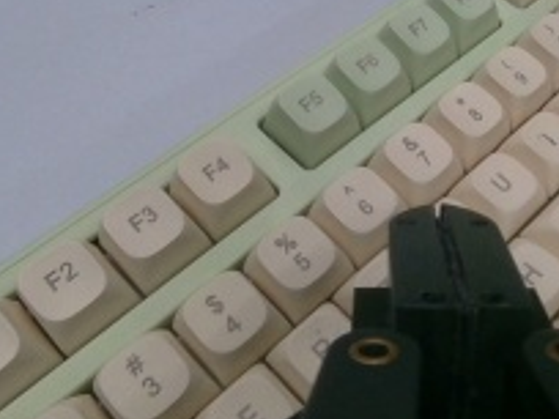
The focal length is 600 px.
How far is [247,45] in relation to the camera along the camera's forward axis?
0.707 ft

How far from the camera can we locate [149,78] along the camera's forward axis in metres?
0.211

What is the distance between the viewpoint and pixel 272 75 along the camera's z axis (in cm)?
20.5

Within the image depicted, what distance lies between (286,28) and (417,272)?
15.6 centimetres

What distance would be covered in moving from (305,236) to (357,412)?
0.069m

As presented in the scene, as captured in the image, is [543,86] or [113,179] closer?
[543,86]

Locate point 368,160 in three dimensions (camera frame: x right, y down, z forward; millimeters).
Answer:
(22, -12, 145)

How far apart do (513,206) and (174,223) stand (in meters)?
0.076

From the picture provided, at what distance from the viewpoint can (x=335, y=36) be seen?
0.213 metres

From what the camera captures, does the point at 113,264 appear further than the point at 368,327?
Yes

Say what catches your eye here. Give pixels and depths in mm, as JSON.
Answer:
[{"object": "keyboard", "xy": [505, 69], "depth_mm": 149}]

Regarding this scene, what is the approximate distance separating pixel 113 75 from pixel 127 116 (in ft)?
0.066

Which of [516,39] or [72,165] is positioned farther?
[72,165]

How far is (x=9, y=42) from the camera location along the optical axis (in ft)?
0.752

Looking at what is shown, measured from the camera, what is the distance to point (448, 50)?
0.513 ft

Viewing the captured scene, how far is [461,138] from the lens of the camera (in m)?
0.140

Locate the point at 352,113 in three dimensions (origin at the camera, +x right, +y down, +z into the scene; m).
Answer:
(0.018, -0.024, 0.146)

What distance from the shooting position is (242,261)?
5.30 inches
